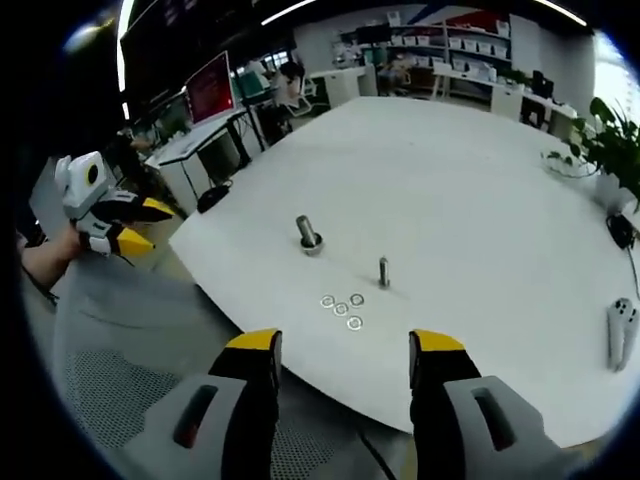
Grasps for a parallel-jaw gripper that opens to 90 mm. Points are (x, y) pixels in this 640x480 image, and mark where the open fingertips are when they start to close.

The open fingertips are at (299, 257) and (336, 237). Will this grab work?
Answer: No

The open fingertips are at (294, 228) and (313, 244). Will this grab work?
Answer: Yes

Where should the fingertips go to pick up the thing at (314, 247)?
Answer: [[290, 242], [324, 223]]

